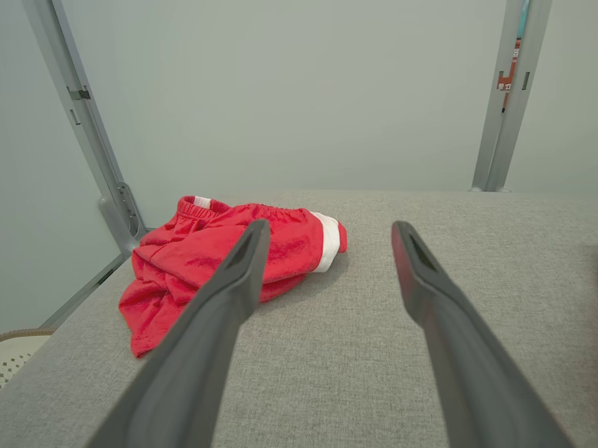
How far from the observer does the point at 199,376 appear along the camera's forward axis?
63 millimetres

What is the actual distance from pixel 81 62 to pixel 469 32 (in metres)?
0.869

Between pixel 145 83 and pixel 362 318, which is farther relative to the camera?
pixel 145 83

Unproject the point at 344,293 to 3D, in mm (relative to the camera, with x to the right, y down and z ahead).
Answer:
(40, 61, 264)

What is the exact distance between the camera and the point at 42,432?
0.659 ft

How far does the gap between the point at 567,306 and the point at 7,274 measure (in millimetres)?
837

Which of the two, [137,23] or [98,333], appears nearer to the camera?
[98,333]

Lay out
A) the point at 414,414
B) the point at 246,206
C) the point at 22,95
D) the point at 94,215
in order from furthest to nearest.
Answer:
the point at 94,215, the point at 22,95, the point at 246,206, the point at 414,414

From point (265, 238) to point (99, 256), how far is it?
2.758 ft

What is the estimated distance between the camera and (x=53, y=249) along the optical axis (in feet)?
2.176

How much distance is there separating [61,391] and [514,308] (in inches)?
13.82

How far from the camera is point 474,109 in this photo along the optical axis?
0.609 metres

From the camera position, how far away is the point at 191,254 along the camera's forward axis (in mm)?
272

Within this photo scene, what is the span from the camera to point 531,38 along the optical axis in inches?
20.72

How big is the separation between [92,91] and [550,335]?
98.2 cm

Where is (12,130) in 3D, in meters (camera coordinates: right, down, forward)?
(-0.537, -0.174, 0.566)

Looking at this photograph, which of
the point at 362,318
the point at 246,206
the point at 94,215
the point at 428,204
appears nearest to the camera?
the point at 362,318

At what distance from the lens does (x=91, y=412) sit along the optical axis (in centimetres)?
20.8

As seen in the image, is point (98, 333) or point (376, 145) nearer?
point (98, 333)

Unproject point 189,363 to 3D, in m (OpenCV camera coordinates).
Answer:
(-0.022, 0.028, 0.063)

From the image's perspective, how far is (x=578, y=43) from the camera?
0.512 m

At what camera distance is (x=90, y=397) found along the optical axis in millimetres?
218

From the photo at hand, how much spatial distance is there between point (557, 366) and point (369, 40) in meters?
0.612
